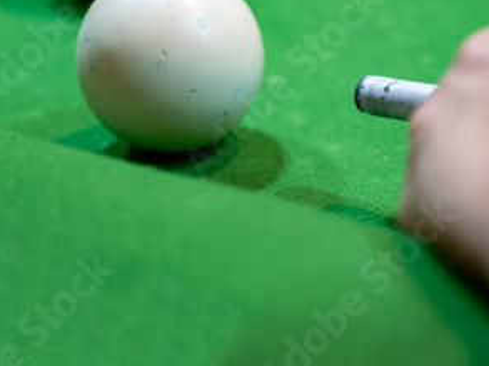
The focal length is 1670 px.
1. How wide should I open the fingers to get around the cue stick? Tell me briefly.
The width of the cue stick is 0.5 inches.
